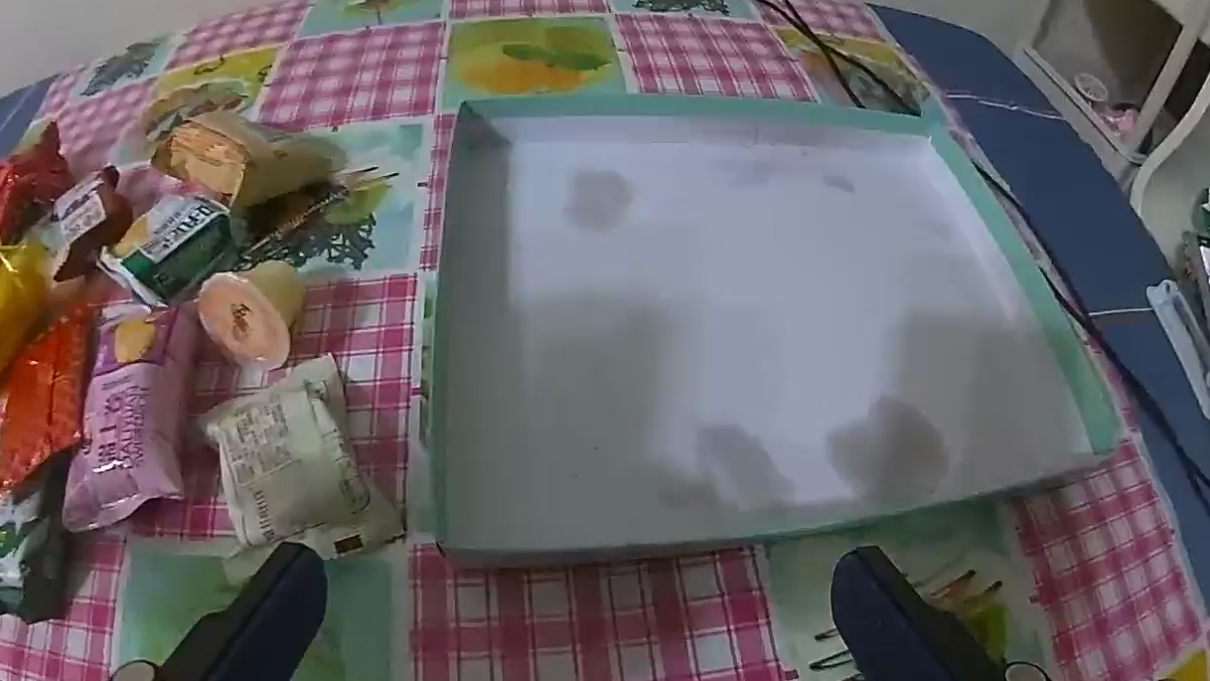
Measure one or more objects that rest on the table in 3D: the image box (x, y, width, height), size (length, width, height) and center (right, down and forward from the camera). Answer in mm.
1. purple snack packet: [64, 306, 134, 224]; [84, 65, 39]; [-190, 33, 192] mm
2. beige snack packet: [204, 355, 199, 204]; [84, 57, 22]; [-114, 44, 200] mm
3. white shallow box: [428, 96, 688, 468]; [305, 226, 38]; [82, -30, 268] mm

